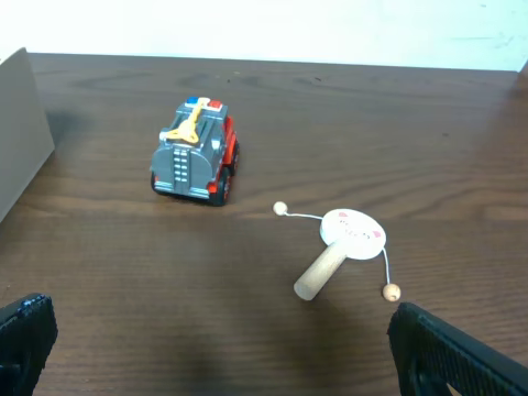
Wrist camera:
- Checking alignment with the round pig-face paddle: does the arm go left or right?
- Right.
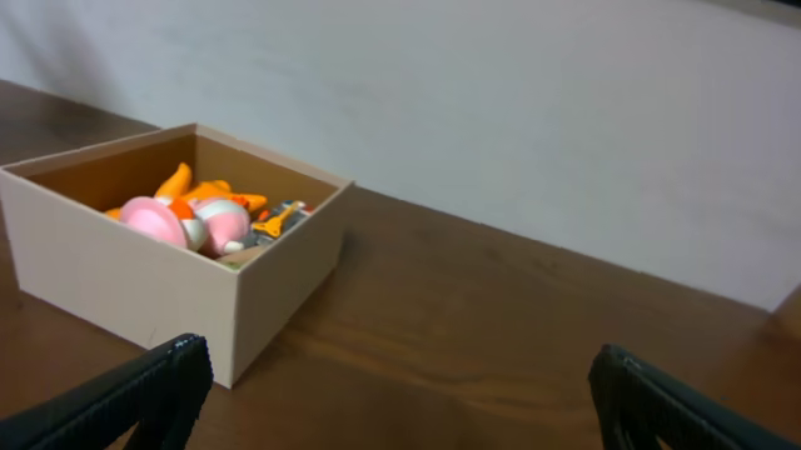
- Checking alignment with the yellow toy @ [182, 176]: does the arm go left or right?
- Left.
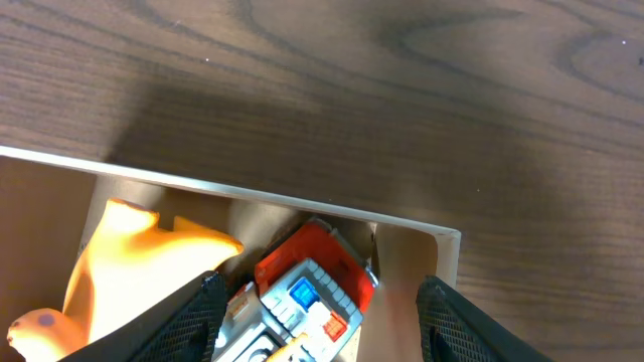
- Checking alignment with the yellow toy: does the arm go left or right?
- Left.
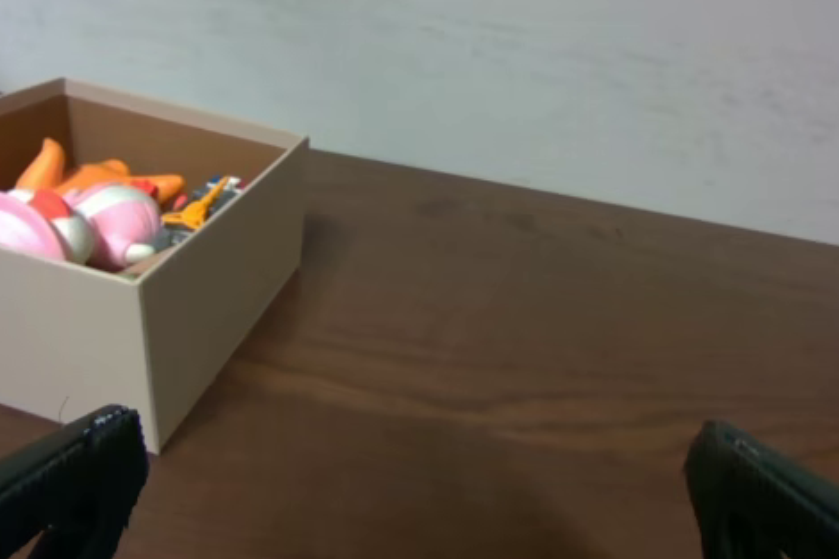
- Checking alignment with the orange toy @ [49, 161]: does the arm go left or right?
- Left.
